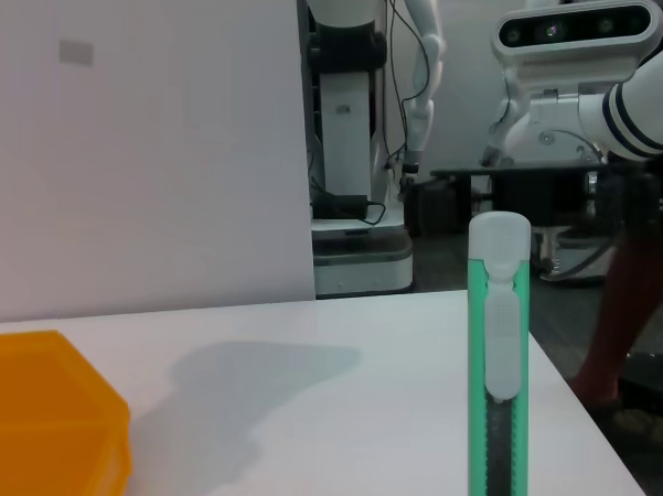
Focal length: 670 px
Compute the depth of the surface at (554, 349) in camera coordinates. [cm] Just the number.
209.7
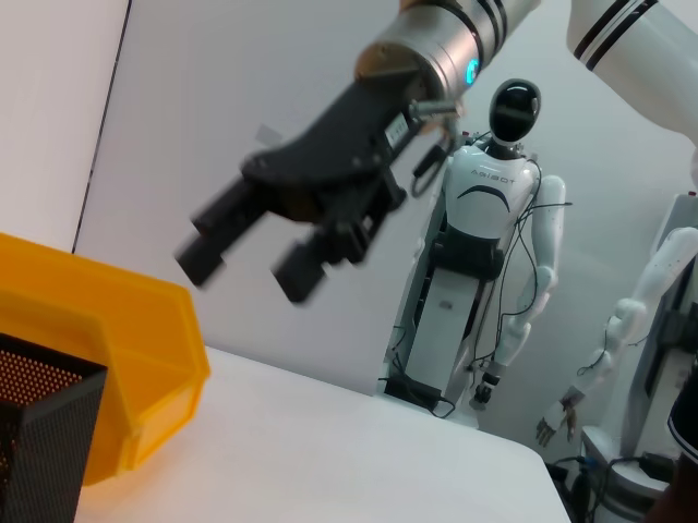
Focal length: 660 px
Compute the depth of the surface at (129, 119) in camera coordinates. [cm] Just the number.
79.8
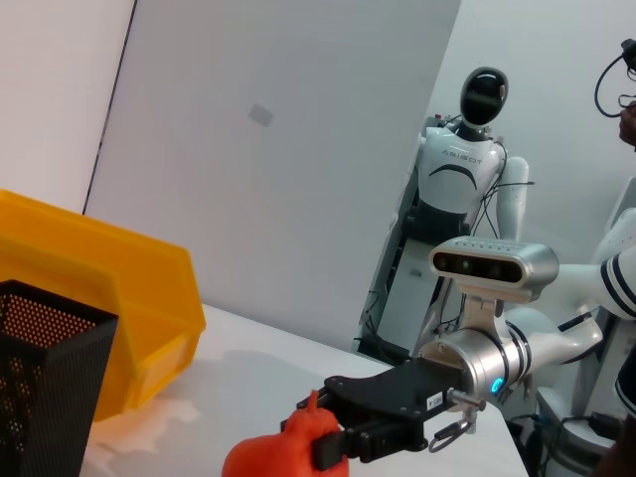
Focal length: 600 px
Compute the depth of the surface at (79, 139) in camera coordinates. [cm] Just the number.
76.7
